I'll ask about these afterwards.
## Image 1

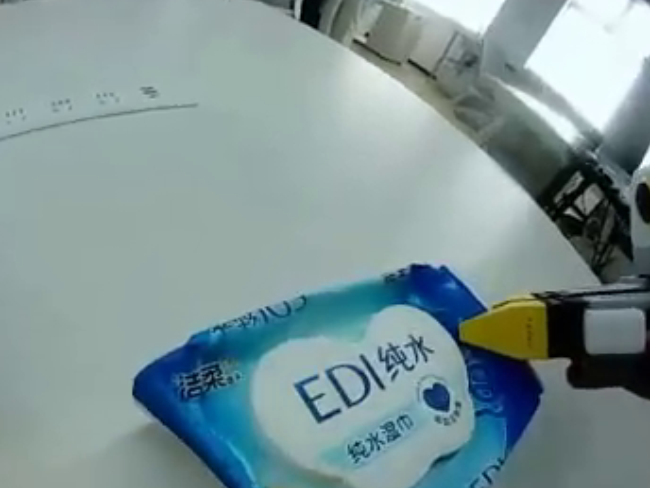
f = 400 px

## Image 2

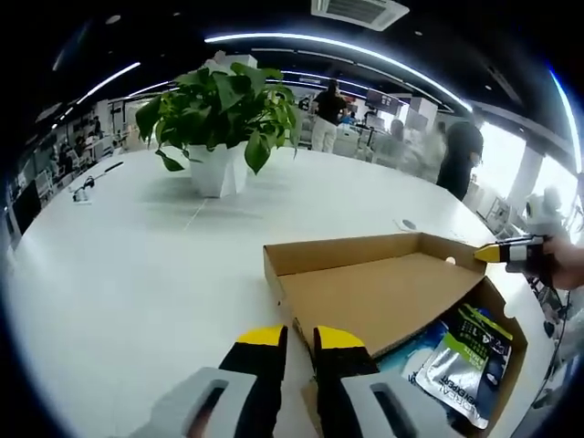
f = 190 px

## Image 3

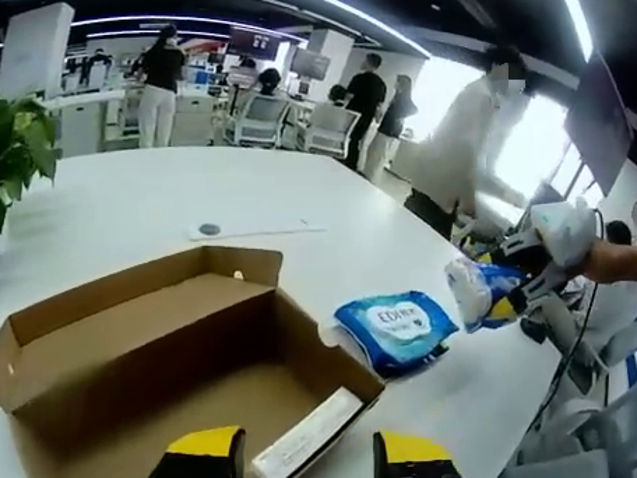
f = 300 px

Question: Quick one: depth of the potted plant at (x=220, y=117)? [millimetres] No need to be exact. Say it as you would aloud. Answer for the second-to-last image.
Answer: two hundred fifty millimetres

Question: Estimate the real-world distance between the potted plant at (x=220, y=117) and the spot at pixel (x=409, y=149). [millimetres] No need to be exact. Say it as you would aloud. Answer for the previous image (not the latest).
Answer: two thousand eight hundred twenty-two millimetres

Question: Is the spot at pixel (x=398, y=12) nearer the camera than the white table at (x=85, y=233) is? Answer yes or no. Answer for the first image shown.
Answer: no

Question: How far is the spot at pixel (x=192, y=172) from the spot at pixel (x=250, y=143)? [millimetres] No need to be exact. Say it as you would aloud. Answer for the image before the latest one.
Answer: one hundred seventy-eight millimetres

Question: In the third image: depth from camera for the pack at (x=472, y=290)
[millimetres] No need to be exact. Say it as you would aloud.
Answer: three hundred twenty-one millimetres

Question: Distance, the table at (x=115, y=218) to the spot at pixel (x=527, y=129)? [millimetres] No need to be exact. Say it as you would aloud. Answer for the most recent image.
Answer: four thousand six hundred seventy-eight millimetres

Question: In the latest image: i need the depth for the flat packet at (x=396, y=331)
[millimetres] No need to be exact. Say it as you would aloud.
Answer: three hundred seventy-one millimetres

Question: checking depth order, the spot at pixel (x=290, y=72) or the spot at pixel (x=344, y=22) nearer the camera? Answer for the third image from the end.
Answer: the spot at pixel (x=290, y=72)

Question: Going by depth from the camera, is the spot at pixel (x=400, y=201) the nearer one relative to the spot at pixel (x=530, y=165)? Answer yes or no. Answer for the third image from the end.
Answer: yes

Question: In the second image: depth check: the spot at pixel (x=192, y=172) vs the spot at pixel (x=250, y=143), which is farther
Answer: the spot at pixel (x=192, y=172)

